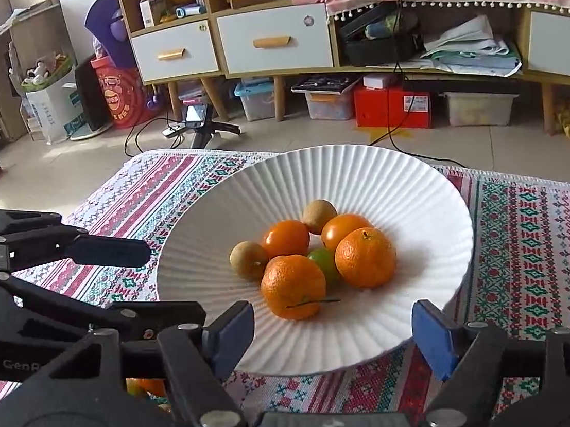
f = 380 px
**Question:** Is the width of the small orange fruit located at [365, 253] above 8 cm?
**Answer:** No.

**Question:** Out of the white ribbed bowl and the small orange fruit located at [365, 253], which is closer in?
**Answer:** small orange fruit

